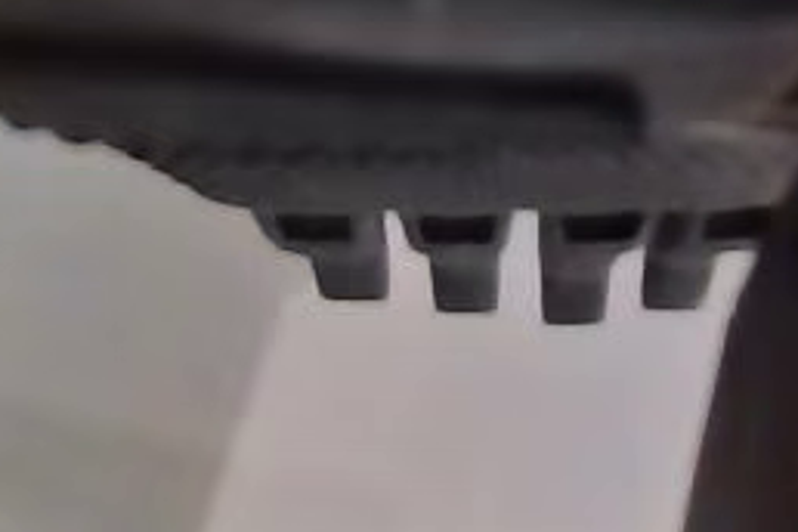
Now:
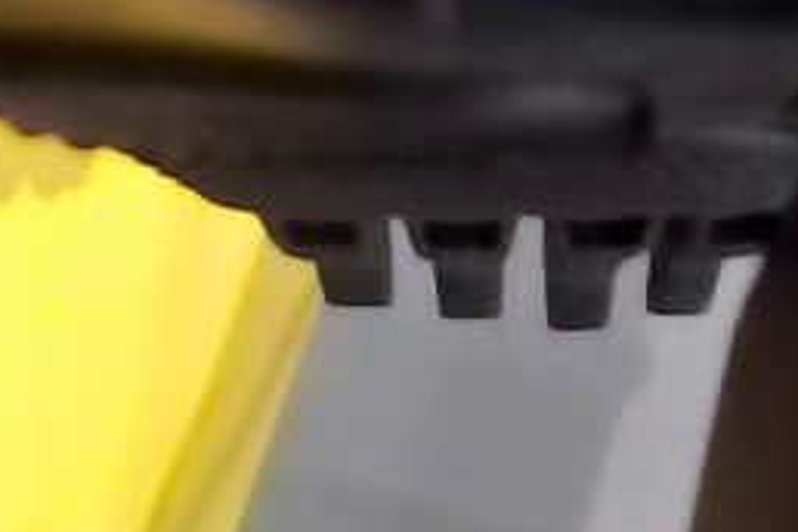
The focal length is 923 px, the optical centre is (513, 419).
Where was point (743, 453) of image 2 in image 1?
on the gripper
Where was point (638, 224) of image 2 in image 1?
on the gripper
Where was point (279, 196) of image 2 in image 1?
on the gripper
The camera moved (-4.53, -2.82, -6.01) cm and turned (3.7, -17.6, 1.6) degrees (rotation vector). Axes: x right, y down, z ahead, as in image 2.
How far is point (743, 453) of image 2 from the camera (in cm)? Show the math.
In image 1: it moves with the camera, so can't triangulate
Estimated depth ≈ 6.2 cm
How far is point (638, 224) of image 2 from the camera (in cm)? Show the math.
In image 1: it moves with the camera, so can't triangulate
Estimated depth ≈ 8.3 cm
